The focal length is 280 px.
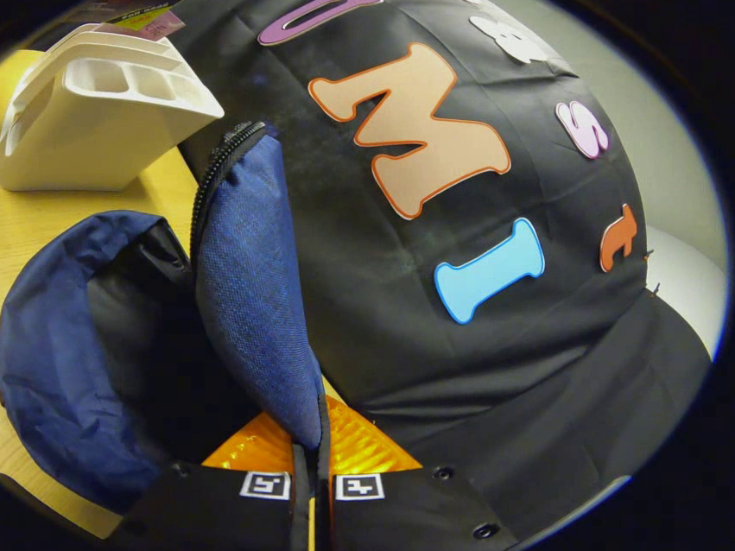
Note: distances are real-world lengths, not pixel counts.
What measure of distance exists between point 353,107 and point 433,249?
1.174ft

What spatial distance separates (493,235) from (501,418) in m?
0.687

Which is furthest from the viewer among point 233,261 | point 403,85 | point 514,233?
point 514,233

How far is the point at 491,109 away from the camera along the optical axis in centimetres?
44.3

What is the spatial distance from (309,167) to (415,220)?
23.6cm

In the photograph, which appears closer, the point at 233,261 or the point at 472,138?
the point at 233,261

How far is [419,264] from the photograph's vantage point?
56.3 cm

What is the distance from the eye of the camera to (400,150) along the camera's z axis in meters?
0.477

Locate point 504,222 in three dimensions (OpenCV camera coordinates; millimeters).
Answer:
(311, -131, 552)

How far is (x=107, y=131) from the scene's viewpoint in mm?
125

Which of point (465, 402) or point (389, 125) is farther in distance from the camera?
point (465, 402)

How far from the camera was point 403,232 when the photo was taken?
53.9 centimetres

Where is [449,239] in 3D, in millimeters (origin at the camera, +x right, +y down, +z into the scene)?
(172, -83, 551)

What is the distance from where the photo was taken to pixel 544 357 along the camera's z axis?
73.5cm

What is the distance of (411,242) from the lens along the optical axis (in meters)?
0.546

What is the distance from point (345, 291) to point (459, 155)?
1.287 ft

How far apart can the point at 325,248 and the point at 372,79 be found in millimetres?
414

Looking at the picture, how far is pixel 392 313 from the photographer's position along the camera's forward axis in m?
0.594

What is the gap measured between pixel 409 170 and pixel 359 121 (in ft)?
0.476

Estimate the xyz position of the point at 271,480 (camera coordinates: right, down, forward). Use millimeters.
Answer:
(-23, 65, 53)

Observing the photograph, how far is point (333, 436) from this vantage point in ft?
0.285

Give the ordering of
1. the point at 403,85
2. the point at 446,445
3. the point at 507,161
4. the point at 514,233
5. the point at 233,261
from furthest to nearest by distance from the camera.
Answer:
the point at 446,445
the point at 514,233
the point at 507,161
the point at 403,85
the point at 233,261

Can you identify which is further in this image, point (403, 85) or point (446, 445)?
point (446, 445)
